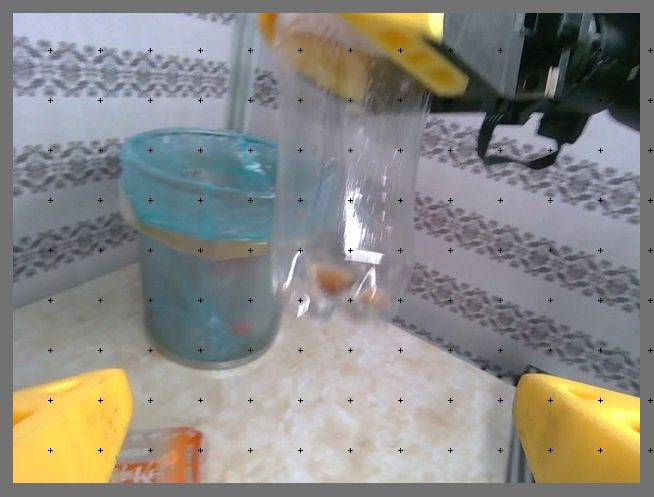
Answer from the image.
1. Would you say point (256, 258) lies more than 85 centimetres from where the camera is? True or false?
false
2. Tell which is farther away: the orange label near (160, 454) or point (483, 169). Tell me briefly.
Point (483, 169) lies farther out.
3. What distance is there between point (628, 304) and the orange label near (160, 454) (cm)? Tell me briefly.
Roughly 71.0 centimetres in a straight line.
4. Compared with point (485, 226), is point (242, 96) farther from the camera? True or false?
true
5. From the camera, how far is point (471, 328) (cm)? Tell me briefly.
The depth is 75.2 centimetres.
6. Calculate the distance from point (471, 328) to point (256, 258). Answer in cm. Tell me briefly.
It's about 49.2 centimetres.
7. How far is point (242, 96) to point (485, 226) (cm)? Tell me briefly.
About 55.1 centimetres apart.
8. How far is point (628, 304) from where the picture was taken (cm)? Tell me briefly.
The camera is 62.0 centimetres from point (628, 304).
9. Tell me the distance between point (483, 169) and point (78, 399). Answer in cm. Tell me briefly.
Best guess: 68.3 centimetres.
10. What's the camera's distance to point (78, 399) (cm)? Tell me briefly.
It's 7.5 centimetres away.
